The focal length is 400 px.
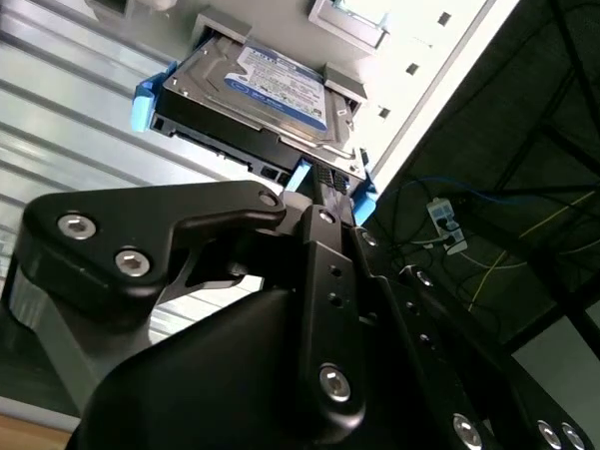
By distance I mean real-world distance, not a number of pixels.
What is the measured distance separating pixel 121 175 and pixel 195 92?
22.8cm

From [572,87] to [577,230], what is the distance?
53.6 centimetres

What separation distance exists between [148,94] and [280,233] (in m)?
0.09

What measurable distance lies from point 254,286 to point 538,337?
1.65 meters

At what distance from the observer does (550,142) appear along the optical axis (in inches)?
46.13

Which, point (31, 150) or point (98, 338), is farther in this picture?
point (31, 150)

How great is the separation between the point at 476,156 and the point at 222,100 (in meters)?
1.21

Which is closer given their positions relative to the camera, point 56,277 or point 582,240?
point 56,277

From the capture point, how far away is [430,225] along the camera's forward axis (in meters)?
1.38

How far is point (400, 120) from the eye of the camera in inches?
13.04

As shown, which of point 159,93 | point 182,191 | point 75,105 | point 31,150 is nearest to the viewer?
point 182,191

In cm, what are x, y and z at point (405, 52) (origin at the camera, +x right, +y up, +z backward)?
(8.1, 13.2, -30.0)

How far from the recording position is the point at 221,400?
0.204 ft

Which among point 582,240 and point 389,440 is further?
point 582,240

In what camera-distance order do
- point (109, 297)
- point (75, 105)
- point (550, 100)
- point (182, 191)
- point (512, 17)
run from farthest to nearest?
point (550, 100) > point (512, 17) > point (75, 105) > point (182, 191) > point (109, 297)

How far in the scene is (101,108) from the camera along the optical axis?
12.94 inches

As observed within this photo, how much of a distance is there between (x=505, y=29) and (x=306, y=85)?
1.03 m

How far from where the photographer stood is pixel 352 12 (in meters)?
0.27

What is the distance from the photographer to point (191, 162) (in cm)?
35.7

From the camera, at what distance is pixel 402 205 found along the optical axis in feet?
4.40

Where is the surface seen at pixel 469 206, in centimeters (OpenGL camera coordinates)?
(56.3, 6.3, -131.3)

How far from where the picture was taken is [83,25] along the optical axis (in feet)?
0.96

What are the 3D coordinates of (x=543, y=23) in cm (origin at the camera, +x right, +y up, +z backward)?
(63.3, 52.5, -101.6)
